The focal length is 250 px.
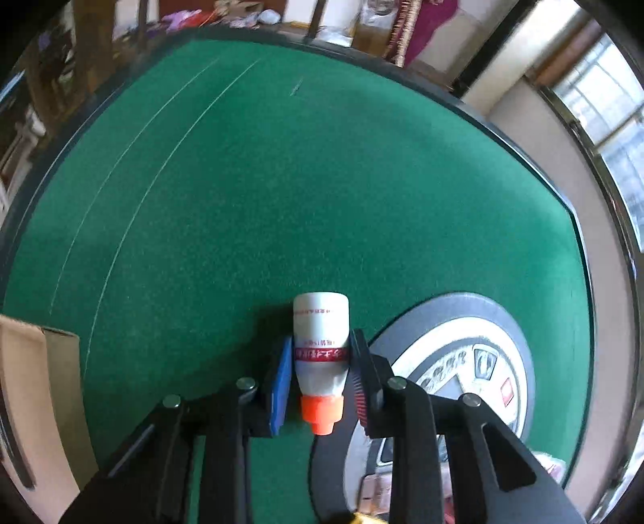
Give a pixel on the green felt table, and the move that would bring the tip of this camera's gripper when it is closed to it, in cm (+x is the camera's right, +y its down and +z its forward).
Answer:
(281, 181), offset (-2.8, -9.7, 3.2)

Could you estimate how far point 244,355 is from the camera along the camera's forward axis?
0.125 metres

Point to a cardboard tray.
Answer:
[36,403]

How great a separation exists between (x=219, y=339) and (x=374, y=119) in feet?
0.771

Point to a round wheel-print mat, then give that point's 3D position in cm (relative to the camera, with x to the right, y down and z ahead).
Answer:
[463,363], at (10.6, 6.8, 15.4)

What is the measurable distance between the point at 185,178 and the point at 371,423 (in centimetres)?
17.7

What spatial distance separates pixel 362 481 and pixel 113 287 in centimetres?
19.8

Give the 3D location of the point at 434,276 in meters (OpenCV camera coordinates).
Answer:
(0.084, 0.004, 0.171)

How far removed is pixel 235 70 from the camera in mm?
195

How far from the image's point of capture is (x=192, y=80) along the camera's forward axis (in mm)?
178

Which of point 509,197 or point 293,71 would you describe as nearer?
point 293,71

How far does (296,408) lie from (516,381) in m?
0.206

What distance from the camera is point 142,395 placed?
0.334 feet

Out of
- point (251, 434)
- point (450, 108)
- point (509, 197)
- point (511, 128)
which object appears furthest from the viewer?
point (511, 128)

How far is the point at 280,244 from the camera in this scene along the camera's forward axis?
149 millimetres

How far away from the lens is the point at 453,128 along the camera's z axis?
252 mm

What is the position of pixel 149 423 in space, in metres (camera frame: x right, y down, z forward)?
(-0.055, 0.048, 0.054)

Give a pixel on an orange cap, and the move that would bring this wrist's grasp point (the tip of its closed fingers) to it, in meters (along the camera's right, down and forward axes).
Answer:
[323,409], offset (0.001, 0.030, -0.027)

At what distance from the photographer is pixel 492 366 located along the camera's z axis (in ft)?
0.526

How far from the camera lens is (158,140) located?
0.490 feet

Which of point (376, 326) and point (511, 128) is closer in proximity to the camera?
point (376, 326)
